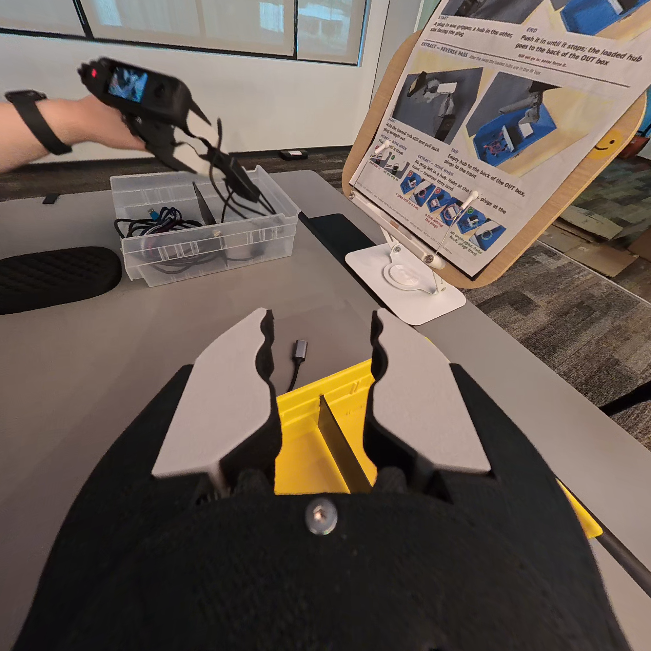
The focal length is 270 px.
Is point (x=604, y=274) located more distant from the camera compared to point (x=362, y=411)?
Yes

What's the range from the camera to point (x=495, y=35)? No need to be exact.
0.3 meters

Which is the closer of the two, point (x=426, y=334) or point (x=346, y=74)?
Point (x=426, y=334)

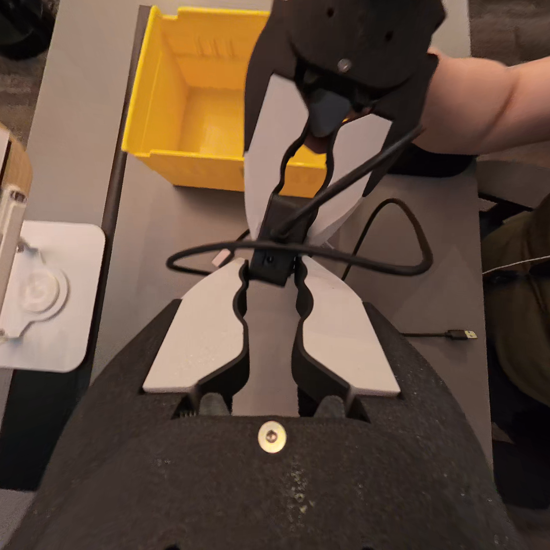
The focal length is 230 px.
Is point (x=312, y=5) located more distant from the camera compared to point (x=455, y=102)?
No

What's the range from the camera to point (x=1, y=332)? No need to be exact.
0.3 meters

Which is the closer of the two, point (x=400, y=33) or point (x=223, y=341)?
Point (x=223, y=341)

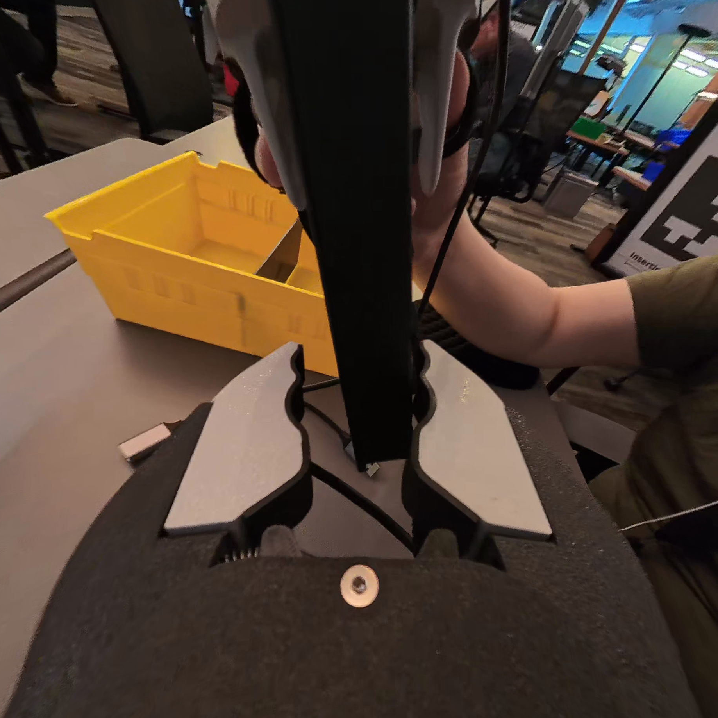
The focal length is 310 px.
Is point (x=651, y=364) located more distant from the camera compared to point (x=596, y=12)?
No

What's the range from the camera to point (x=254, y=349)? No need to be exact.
0.3 meters

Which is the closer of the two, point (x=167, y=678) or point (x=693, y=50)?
Point (x=167, y=678)

